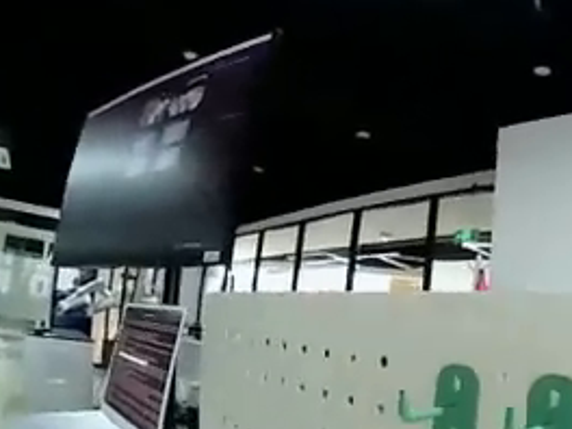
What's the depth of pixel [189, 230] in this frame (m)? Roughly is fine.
It's 0.65 m away.
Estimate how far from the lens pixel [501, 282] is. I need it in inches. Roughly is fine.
Roughly 101 in.
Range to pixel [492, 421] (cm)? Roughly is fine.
About 17 cm from the camera.
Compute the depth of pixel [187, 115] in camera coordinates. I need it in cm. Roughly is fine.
Estimated at 74 cm.
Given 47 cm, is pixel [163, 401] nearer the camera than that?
no
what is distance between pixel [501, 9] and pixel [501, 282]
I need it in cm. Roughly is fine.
That's roughly 168 cm.
